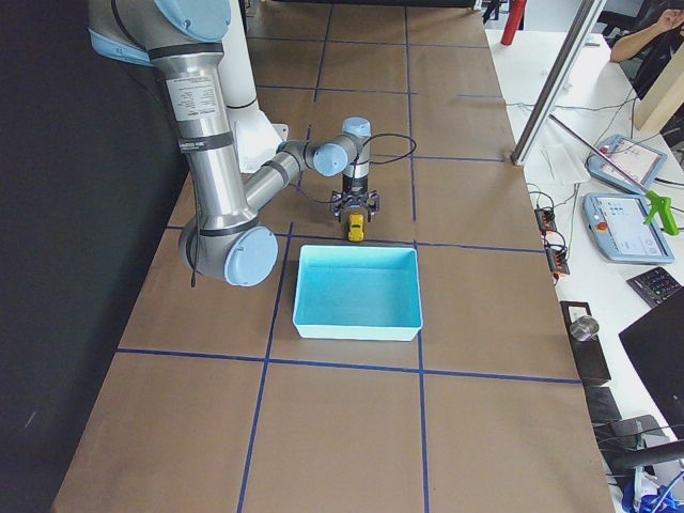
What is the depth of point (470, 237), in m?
1.25
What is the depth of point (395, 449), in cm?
90.6
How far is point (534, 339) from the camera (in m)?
1.06
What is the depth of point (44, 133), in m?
0.82
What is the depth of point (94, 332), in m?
1.09
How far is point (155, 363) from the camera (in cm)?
101.7
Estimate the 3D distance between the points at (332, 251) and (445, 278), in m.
0.34
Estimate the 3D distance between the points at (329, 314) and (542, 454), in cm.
59.9
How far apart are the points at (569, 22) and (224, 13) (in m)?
0.97
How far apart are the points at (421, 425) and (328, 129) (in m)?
1.11
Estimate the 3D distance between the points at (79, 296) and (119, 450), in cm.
39.2
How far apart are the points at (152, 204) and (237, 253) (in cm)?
83.7
